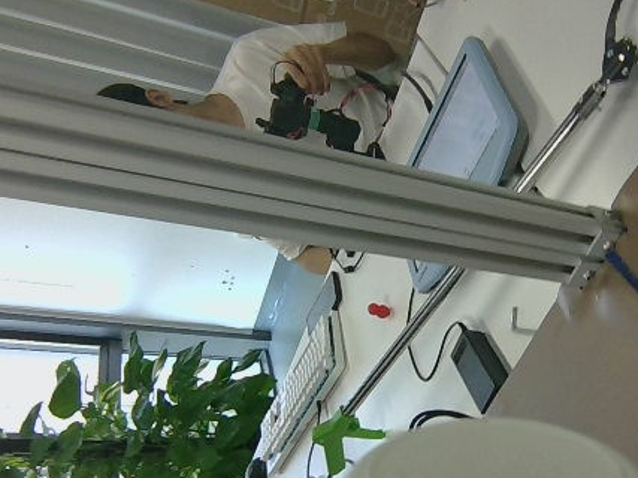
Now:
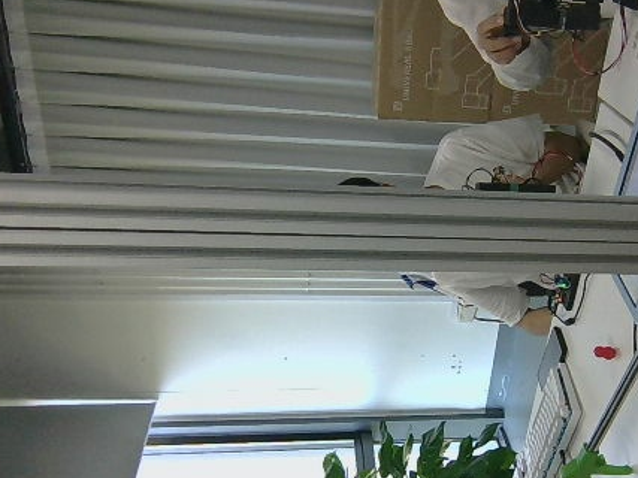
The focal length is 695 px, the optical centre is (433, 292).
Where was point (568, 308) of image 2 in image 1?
[349, 255]
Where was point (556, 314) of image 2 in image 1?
[336, 258]
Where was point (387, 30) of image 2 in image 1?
out of view
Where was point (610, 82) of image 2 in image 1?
[431, 20]
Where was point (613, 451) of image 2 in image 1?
[369, 415]
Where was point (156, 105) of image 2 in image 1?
out of view
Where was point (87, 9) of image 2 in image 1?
out of view
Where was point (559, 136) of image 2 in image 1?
[369, 65]
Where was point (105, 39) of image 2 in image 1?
out of view
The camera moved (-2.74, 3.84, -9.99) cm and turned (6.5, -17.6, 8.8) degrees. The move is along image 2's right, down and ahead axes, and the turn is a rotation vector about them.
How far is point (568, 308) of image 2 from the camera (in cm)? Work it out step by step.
Same point in image 1: (349, 255)
Lens distortion: small
With the camera's turn undone = (349, 255) rotated by (-6.5, 17.6, -8.8) degrees = (565, 331)
Shift in y = 331 - 308 = 23 px
Pixels from centre = 331 - 292 = 39 px
Depth = (focal length * move down - pixels from centre * move ahead) / shift = (695 * 3.84 - 39 * (-9.99)) / 23 = (2668.8 - (-389.61)) / 23 = 3058.41 / 23 = 133.0 cm
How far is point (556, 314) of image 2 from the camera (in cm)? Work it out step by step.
Same point in image 1: (336, 258)
Lens distortion: small
With the camera's turn undone = (336, 258) rotated by (-6.5, 17.6, -8.8) degrees = (553, 336)
Shift in y = 336 - 314 = 22 px
Pixels from centre = 336 - 292 = 44 px
Depth = (focal length * move down - pixels from centre * move ahead) / shift = (695 * 3.84 - 44 * (-9.99)) / 22 = (2668.8 - (-439.56)) / 22 = 3108.36 / 22 = 141.3 cm
